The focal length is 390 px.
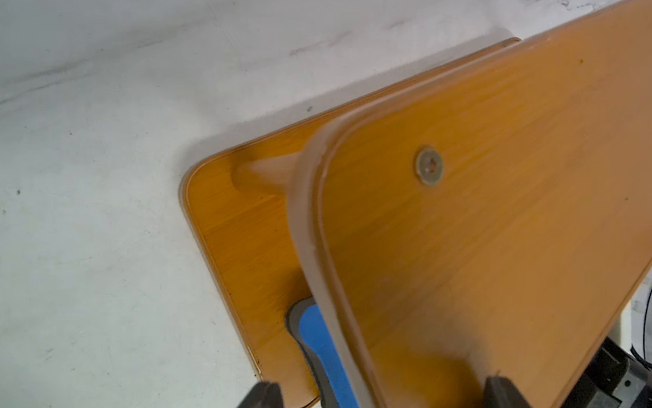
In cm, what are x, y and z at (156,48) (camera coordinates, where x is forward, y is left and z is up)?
(19.0, 7.9, 6.9)

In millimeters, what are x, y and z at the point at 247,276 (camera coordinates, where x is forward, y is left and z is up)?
(207, 38, -34)

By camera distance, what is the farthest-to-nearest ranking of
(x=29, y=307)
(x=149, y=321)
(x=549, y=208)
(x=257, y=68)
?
(x=257, y=68)
(x=149, y=321)
(x=29, y=307)
(x=549, y=208)

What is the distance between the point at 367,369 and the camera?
7.9 centimetres

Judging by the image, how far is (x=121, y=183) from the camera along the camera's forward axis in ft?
0.608

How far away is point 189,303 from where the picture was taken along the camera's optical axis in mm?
201

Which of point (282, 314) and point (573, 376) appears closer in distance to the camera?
point (573, 376)

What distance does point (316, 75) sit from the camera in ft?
0.755

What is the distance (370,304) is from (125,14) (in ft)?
0.575

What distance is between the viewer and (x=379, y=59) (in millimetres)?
252

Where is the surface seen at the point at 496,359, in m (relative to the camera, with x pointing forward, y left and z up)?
(0.097, -0.044, -0.037)

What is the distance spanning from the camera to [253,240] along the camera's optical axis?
0.682 feet

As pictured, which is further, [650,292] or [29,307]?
[650,292]

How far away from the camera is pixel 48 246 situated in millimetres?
174

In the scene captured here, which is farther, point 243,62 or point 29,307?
point 243,62

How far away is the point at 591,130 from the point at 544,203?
0.119ft

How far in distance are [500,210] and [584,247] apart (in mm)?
45

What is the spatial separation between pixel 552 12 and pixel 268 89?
31.8cm

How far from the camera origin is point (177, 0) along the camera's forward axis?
193mm

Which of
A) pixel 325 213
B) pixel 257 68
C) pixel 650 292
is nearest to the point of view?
pixel 325 213

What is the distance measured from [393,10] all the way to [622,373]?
241 millimetres

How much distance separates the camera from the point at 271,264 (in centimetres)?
21.3
